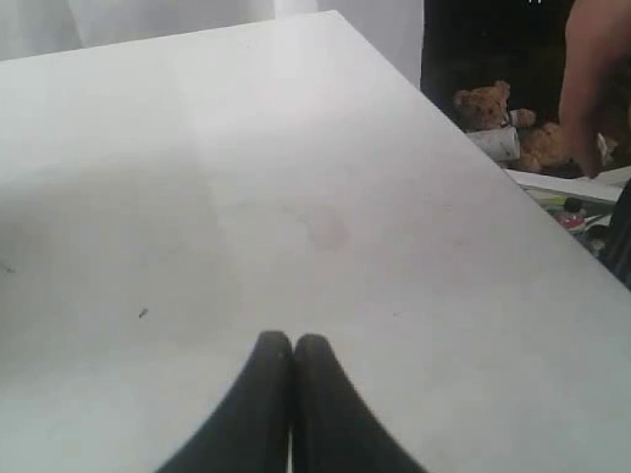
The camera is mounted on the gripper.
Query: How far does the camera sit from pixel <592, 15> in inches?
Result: That's 15 in.
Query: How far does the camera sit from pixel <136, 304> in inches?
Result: That's 14 in.
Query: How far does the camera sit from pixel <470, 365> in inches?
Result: That's 12 in.
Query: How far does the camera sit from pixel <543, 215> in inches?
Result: That's 16 in.
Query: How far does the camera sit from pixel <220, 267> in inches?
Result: That's 14 in.
